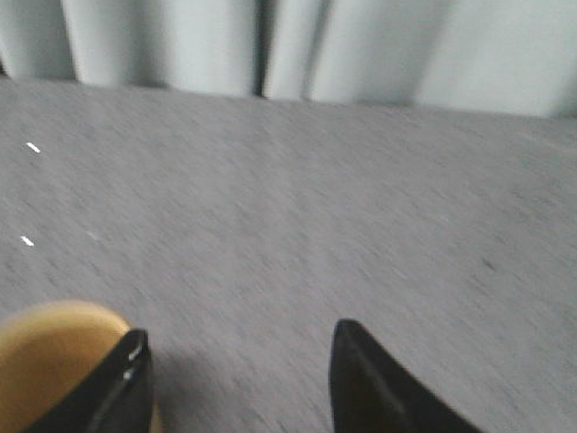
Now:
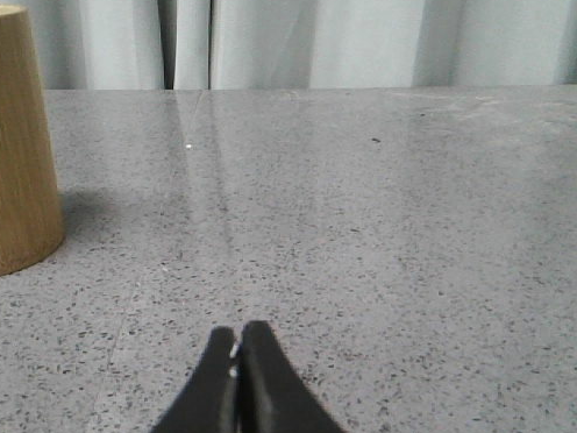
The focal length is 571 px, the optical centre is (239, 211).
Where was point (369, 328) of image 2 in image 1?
out of view
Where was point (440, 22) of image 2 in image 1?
out of view
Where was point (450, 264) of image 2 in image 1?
out of view
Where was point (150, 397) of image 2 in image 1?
out of view
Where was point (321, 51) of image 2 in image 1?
[445, 56]
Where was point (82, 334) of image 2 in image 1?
out of view
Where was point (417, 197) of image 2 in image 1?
[530, 419]
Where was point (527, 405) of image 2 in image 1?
out of view
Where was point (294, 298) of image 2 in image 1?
out of view
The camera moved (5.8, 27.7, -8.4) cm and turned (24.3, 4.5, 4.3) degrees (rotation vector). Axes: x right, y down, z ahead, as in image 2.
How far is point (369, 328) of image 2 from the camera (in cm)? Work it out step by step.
Match in image 1: out of view, so can't triangulate
Depth by eye ≈ 25.7 cm
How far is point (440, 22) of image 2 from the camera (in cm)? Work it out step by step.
Match in image 1: out of view, so can't triangulate
Depth by eye ≈ 64.8 cm
